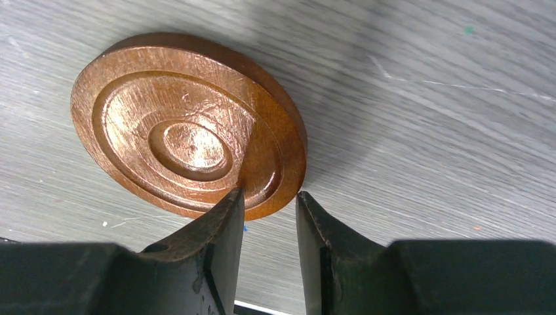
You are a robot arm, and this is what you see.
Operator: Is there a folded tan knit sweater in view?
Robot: No.
Operator: Point to a grey table, then give the depth in millimetres.
Robot: [427, 131], 119mm
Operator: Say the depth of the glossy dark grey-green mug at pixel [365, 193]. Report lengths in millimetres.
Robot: Not in the image.
